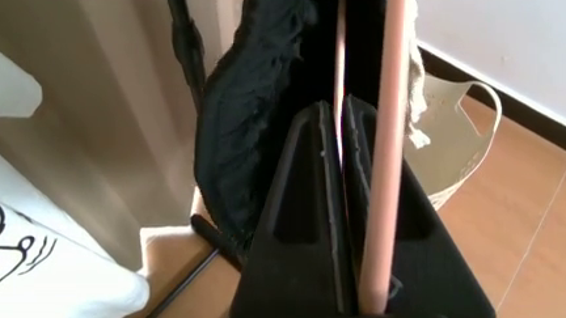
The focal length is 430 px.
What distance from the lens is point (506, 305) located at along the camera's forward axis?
3.599 feet

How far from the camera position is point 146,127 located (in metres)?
0.848

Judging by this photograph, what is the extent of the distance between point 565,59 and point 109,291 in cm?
129.9

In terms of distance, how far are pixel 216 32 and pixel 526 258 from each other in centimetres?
101.9

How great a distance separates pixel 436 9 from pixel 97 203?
116.8 cm

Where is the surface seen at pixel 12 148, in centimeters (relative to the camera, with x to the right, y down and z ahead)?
(-37.3, -1.6, 60.9)

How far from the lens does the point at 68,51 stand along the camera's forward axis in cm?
63.5

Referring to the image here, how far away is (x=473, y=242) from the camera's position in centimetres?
119.4

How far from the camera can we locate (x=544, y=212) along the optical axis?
1233 millimetres

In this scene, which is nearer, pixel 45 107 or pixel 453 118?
pixel 45 107

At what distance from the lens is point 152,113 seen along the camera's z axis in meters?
0.873

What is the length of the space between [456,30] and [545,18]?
27.6 centimetres

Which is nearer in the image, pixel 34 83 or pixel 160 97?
pixel 34 83

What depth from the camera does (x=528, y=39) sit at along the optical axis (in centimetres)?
121.7

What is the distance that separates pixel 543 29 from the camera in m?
1.169

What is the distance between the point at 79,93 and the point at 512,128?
132.0cm

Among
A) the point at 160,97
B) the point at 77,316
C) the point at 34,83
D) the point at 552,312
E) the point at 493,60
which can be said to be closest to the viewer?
the point at 34,83

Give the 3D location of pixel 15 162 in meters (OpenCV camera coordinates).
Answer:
(-0.370, 0.004, 0.611)

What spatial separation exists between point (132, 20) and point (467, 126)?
2.706 ft

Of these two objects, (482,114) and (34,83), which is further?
(482,114)

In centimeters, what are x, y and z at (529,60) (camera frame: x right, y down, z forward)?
(76.8, -30.6, 125.6)

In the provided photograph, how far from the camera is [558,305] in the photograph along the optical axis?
43.09 inches

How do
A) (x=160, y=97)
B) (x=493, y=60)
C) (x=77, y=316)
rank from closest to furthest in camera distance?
(x=77, y=316) → (x=160, y=97) → (x=493, y=60)
